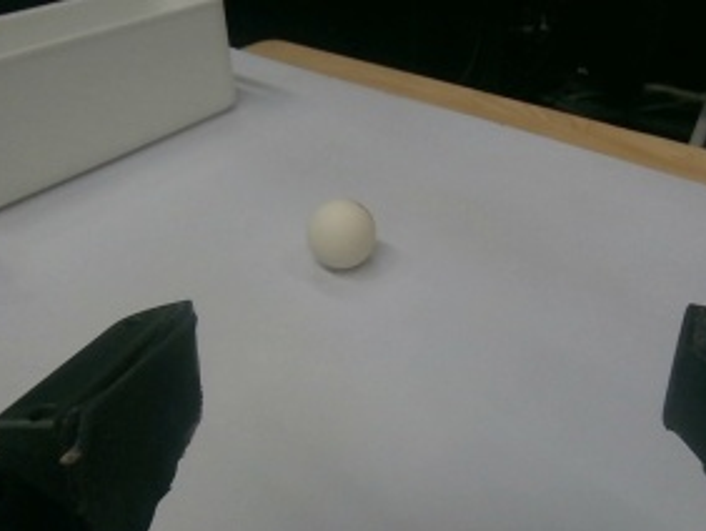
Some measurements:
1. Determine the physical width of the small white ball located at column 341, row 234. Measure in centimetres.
3.7 centimetres
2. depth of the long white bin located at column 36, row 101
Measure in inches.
14.3 inches
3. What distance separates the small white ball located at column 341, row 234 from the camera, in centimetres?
29.9 centimetres
